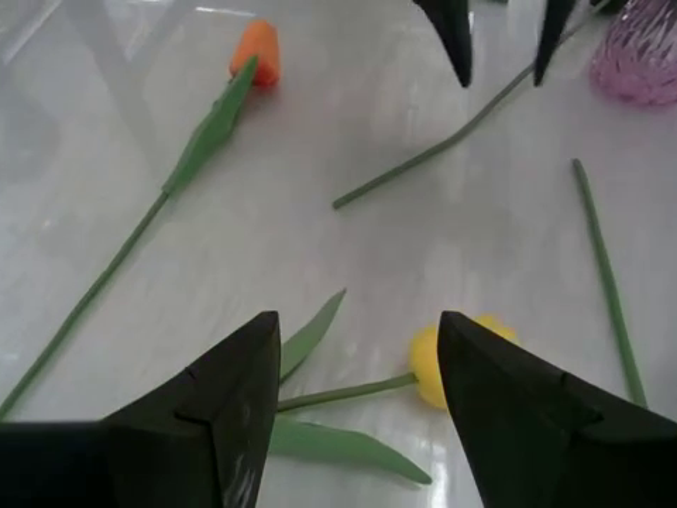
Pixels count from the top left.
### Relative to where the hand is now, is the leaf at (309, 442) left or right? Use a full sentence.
For alignment with the leaf at (309, 442), the direction of travel is left.

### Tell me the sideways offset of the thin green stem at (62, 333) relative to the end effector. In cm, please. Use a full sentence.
The horizontal offset in the image from the tool tip to the thin green stem at (62, 333) is 14.1 cm to the left.

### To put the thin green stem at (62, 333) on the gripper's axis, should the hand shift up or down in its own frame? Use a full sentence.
For pointing at the thin green stem at (62, 333), the required vertical shift in gripper coordinates is down.

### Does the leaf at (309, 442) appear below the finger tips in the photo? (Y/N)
Y.

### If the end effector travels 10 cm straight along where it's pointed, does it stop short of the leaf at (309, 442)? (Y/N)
N

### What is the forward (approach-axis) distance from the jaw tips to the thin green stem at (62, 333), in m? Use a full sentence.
Projected onto the approach axis, the distance from the fingertips to the thin green stem at (62, 333) comes to 0.107 m.

